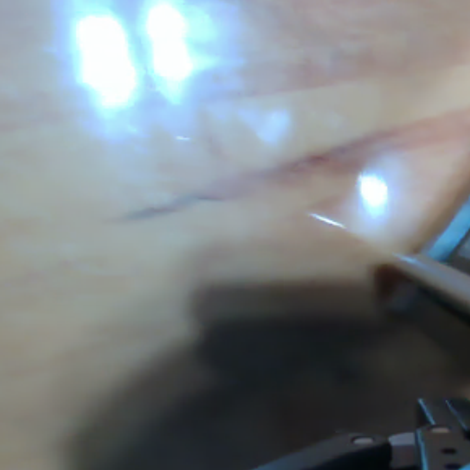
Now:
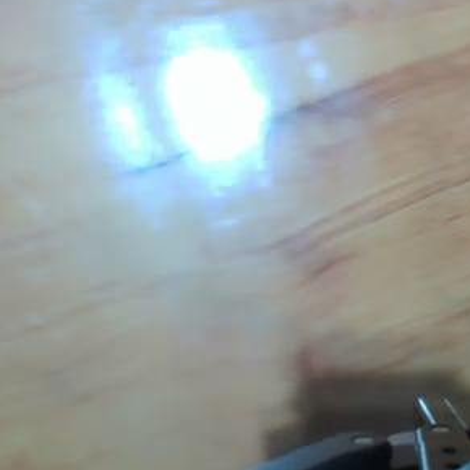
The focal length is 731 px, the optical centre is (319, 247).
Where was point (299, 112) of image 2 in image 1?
[309, 162]
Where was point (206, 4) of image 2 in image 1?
[220, 43]
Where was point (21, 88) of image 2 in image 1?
[17, 122]
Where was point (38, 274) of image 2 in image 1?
[27, 319]
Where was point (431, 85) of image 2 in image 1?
[446, 141]
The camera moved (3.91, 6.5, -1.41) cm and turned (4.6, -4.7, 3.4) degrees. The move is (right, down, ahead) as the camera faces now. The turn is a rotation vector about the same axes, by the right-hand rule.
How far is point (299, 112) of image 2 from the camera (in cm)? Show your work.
Match in image 1: (309, 162)
Lens distortion: small
With the camera's turn undone = (309, 162) rotated by (-4.6, 4.7, -3.4) degrees = (366, 220)
Disparity in y = 220 - 112 = 108 px
Pixels from centre = 220 - 247 = -27 px
Depth = (focal length × move down - pixels from centre × move ahead) / disparity = (731 × 6.5 - (-27) × (-1.41)) / 108 = (4751.5 - 38.07) / 108 = 4713.43 / 108 = 43.6 cm
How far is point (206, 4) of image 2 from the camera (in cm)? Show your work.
Match in image 1: (220, 43)
Lens distortion: small
With the camera's turn undone = (220, 43) rotated by (-4.6, 4.7, -3.4) degrees = (272, 111)
Disparity in y = 111 - 4 = 107 px
Pixels from centre = 111 - 247 = -136 px
Depth = (focal length × move down - pixels from centre × move ahead) / disparity = (731 × 6.5 - (-136) × (-1.41)) / 107 = (4751.5 - 191.76) / 107 = 4559.74 / 107 = 42.6 cm
